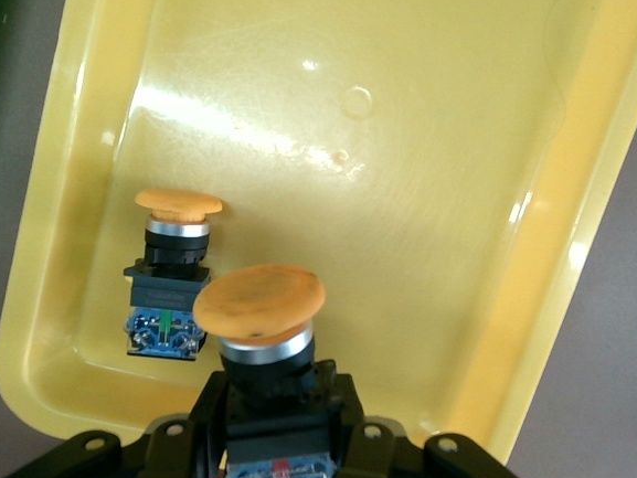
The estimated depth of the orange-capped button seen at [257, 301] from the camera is 126 millimeters.
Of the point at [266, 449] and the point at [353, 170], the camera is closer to the point at [266, 449].
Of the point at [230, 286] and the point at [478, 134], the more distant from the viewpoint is the point at [478, 134].
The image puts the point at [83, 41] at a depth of 177 millimeters.
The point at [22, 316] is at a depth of 191 millimeters.
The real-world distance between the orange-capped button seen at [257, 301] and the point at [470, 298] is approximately 158 millimeters.
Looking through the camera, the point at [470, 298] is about 244 millimeters away.
